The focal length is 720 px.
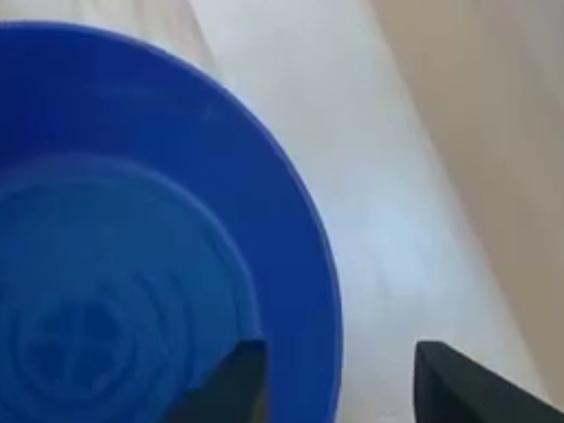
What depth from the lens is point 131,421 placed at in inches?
6.60

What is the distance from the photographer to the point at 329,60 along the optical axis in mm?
189

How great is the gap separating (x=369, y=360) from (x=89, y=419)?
6.8 cm

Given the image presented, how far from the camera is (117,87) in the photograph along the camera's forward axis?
0.516 feet

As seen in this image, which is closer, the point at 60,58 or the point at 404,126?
the point at 60,58

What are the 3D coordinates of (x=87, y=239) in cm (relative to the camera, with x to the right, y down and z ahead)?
(-4.8, 0.7, 17.4)

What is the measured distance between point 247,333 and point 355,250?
0.034 m

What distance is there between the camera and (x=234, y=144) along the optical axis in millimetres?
154

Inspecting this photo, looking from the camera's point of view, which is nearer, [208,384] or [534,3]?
[208,384]

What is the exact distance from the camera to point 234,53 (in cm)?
18.9

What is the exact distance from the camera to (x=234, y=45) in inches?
7.47

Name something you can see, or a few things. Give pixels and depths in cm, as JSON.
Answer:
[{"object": "solid blue mini bowl", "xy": [7, 349], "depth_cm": 16.9}]

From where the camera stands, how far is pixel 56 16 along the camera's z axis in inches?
7.50

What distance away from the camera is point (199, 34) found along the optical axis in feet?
0.624

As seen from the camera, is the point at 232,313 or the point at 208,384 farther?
the point at 232,313

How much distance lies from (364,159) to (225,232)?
4.0 centimetres

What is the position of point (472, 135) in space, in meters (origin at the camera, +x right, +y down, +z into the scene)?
(0.049, -0.019, 0.185)

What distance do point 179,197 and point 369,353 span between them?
6.0 cm
